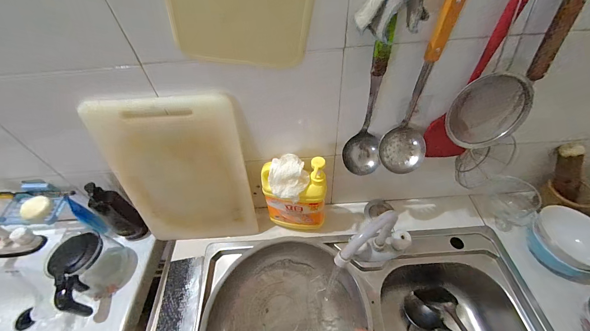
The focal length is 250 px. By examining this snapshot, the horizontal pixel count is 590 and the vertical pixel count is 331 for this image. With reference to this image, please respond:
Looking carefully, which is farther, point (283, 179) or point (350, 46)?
point (283, 179)

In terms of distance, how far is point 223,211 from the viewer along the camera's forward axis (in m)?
0.63

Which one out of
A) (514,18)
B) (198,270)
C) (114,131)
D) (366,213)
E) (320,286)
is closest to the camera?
(514,18)

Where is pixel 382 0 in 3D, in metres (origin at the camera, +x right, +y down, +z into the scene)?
(0.110, -0.207, 0.319)

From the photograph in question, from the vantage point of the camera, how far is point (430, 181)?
702mm

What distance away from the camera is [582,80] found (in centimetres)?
66.1

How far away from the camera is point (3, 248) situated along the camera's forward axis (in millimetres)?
718

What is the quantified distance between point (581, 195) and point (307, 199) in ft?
2.12

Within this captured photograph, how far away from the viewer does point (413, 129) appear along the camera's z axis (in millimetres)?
522

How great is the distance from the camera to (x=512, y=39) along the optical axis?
1.221ft

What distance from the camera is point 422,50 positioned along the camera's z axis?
0.40 meters

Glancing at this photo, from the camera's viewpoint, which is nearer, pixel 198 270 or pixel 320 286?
pixel 320 286

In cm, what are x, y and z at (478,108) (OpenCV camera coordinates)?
(33.4, -10.5, 46.3)

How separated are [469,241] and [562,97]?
0.49m

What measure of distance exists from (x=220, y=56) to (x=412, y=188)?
0.60m

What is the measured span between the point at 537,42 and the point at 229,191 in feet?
2.01

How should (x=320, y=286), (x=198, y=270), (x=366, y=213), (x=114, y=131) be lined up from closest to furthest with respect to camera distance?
(x=114, y=131)
(x=320, y=286)
(x=198, y=270)
(x=366, y=213)

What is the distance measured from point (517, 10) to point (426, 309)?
2.227ft

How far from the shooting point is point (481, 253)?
0.62 metres

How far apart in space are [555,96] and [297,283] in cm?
87.6

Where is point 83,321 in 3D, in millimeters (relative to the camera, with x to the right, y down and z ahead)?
(-502, 371, 603)

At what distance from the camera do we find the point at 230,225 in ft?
2.18

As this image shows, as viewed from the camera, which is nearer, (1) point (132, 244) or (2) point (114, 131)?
(2) point (114, 131)
